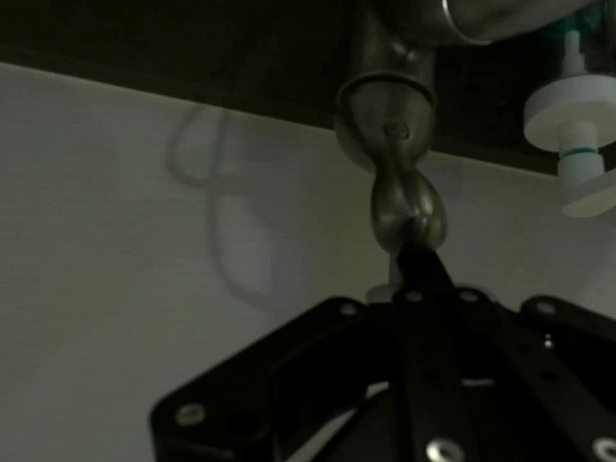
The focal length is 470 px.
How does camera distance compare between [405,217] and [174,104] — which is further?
[174,104]

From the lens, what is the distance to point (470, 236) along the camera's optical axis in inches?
13.78

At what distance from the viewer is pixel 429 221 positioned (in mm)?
164

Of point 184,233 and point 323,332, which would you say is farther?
point 184,233

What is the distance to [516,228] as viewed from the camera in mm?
354

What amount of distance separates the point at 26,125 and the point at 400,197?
28.5 cm

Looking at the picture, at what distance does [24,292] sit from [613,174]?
0.364 meters

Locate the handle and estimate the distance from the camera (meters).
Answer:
[407, 208], 0.166 meters

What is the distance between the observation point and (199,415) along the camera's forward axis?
8.6cm

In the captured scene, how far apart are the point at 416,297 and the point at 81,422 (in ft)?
0.941

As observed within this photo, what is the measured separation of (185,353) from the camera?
1.082ft

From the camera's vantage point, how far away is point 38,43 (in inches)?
12.84

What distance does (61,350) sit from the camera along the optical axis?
0.324 m

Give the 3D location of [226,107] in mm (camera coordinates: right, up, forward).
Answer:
(-58, 88, 339)

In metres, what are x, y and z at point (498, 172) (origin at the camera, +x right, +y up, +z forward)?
(0.147, 0.045, 0.354)

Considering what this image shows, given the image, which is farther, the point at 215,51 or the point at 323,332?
the point at 215,51

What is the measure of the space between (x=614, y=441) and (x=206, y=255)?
0.960 ft

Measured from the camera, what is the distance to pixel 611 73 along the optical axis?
10.01 inches
